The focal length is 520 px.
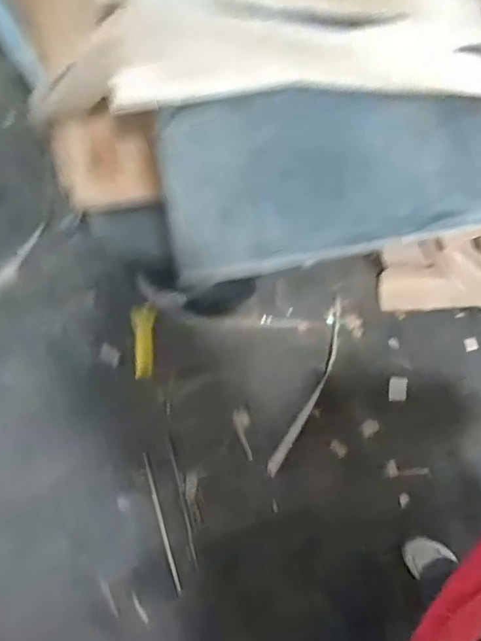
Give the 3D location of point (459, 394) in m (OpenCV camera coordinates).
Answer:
(0.631, 0.216, 1.384)

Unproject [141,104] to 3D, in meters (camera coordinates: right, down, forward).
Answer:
(-0.132, -0.314, 0.834)

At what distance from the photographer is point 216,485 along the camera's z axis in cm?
139.1

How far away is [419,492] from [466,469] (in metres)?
0.15

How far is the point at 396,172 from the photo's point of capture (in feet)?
2.27

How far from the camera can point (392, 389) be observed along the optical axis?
1.36 metres

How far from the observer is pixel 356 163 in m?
0.72

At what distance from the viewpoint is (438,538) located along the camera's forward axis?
1221 mm

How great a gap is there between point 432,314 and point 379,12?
2.664ft

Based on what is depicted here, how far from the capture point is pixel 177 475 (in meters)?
1.41

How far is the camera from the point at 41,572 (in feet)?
4.80

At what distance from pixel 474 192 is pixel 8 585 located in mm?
1481

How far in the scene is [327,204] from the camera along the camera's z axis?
2.355 ft

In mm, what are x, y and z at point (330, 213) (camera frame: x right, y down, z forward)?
(131, -142, 711)

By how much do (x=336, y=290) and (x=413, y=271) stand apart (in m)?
0.23

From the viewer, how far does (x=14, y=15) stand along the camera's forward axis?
3.909 feet

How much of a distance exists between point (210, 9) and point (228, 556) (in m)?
1.21

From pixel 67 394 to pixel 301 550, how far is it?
80.0cm
